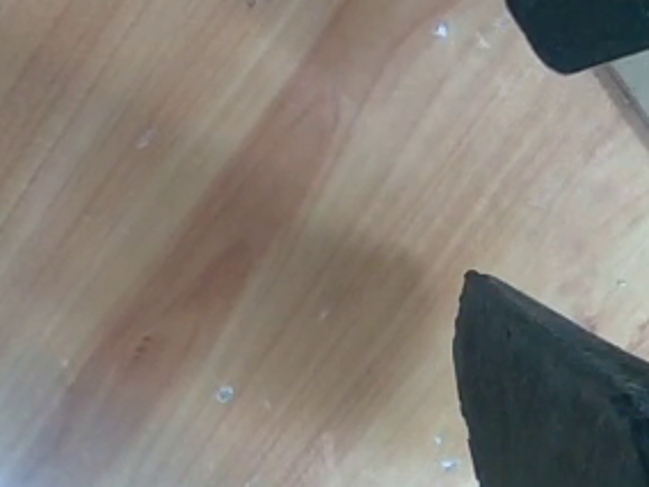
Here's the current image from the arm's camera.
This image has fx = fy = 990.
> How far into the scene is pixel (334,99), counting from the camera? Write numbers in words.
sixteen centimetres
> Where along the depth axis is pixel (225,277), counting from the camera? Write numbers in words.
sixteen centimetres
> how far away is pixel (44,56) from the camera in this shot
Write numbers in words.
fifteen centimetres
